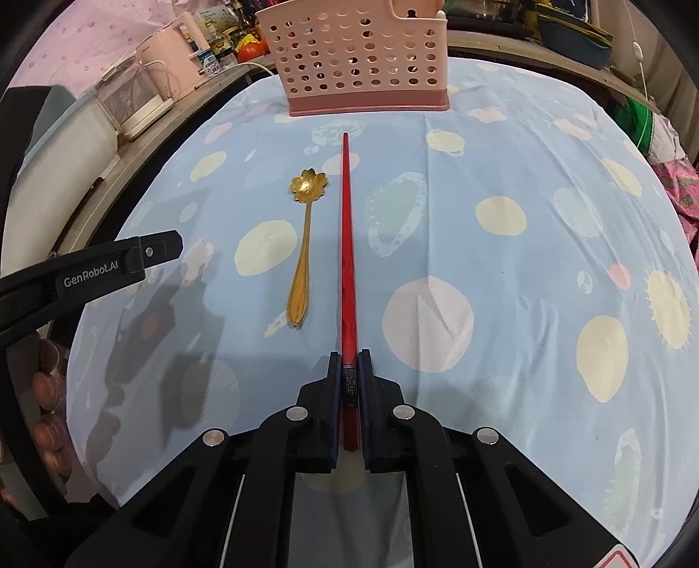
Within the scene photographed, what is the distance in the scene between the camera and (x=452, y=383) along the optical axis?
0.113 meters

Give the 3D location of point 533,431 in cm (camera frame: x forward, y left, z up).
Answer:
(9.3, -8.4, -6.4)

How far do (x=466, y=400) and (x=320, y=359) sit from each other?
7.4 cm

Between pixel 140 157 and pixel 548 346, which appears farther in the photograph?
pixel 140 157

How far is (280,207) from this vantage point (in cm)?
19.0

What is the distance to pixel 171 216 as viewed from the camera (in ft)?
0.748

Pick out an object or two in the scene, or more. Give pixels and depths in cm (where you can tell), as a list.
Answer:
- pink perforated utensil basket (363, 57)
- gold flower-bowl spoon (304, 245): 16.8 cm
- blue dotted tablecloth (503, 271): 13.1 cm
- red chopstick (347, 245): 15.5 cm

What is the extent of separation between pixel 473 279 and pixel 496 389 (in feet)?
0.192

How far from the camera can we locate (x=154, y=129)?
0.357 m

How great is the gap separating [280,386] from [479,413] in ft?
0.321

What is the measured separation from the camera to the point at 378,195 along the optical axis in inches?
6.85

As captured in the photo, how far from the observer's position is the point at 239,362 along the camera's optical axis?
5.52 inches

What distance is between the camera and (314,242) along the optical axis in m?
0.167

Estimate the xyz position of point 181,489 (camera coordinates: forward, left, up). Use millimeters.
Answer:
(45, 43, -50)

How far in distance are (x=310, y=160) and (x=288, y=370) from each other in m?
0.172

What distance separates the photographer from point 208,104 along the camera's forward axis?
0.395 metres

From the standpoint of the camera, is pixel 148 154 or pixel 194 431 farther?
pixel 148 154

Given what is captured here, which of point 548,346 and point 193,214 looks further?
point 193,214
